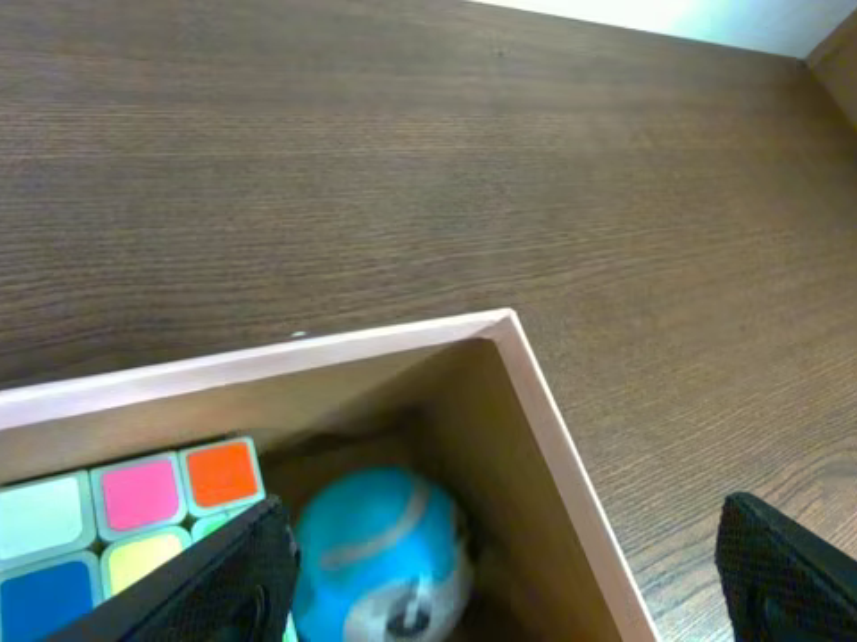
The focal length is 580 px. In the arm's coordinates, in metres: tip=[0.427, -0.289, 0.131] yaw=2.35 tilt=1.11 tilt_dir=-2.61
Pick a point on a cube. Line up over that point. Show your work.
Cube: pixel (40, 510)
Where the gripper would land: (366, 600)
Error right in the image ≈ -0.081 m
Error up in the image ≈ 0.012 m
Image right, in the arm's axes = (cos(yaw), sin(yaw)) = (cos(2.35), sin(2.35)) = (-0.703, 0.711)
Image up, in the arm's axes = (-sin(yaw), cos(yaw)) = (-0.711, -0.703)
Move = error right * image right + error up * image up = -0.081 * (-0.703, 0.711) + 0.012 * (-0.711, -0.703) = (0.048, -0.066) m
Target = tip + move = (0.427, -0.289) + (0.048, -0.066) = (0.475, -0.355) m
Distance to move = sqrt(0.048^2 + (-0.066)^2) = 0.082 m
Lined up to begin with (within 0.02 m)? 0.082 >= 0.02, so no
